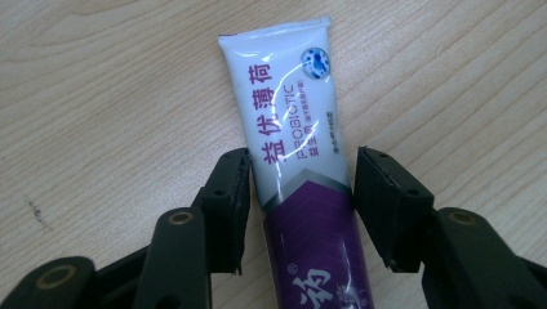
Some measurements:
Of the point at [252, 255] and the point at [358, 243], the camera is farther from the point at [252, 255].
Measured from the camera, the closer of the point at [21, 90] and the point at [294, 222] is the point at [294, 222].
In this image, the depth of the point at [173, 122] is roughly 11.9 cm.
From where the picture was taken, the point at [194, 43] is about 12.1 cm away.
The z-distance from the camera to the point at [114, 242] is 11.7 cm.
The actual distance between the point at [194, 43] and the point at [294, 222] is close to 8.8 cm.
